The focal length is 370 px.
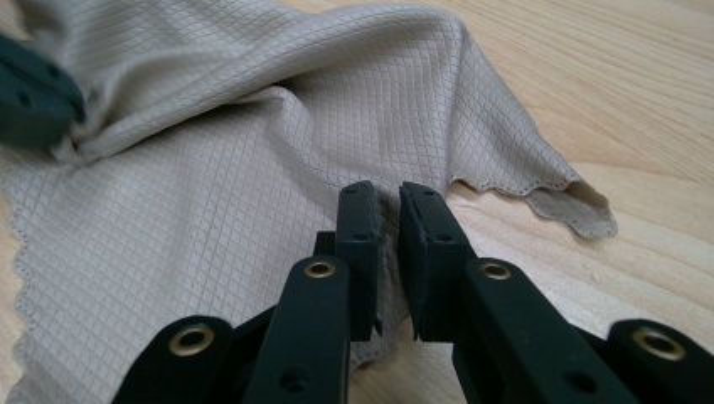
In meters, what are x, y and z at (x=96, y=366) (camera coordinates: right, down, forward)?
(-0.070, 0.044, 0.098)

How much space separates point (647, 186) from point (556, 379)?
10.9 cm

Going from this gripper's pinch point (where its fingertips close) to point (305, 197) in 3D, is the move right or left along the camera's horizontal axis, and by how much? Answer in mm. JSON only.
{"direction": "left", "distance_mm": 23}

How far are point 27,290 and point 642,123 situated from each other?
0.701 feet

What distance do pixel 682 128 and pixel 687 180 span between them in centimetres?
2.4

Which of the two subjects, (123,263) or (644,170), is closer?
(123,263)

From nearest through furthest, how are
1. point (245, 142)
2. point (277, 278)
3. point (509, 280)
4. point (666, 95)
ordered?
point (509, 280) → point (277, 278) → point (245, 142) → point (666, 95)

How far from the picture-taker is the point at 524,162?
0.108 m

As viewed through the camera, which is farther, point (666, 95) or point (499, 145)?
point (666, 95)

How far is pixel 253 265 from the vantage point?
9.7cm

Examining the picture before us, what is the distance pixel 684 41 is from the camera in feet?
0.515

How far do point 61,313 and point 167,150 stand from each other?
5.6 centimetres

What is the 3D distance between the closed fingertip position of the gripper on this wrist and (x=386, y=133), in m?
0.030

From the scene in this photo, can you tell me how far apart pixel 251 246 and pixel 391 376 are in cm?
5.1

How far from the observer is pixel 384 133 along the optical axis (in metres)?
0.114

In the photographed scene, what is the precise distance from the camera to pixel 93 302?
4.16 inches

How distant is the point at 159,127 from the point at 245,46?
0.044 m

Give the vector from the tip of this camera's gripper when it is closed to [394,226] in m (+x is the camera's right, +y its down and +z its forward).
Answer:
(0.002, -0.002, -0.013)

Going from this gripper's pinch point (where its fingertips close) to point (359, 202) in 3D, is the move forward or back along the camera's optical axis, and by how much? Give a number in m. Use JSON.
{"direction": "back", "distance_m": 0.025}

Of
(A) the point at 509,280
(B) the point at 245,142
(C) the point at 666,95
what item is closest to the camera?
(A) the point at 509,280

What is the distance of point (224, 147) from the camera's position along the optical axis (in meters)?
0.115

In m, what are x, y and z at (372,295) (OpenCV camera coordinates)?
(0.004, 0.019, 0.075)

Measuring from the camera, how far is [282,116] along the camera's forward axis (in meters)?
0.116

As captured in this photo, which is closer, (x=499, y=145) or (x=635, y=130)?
(x=499, y=145)

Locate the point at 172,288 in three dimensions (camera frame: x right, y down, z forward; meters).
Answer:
(-0.047, 0.022, 0.094)

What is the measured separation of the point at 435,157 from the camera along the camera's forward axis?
0.347 ft

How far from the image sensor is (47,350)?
0.327 feet
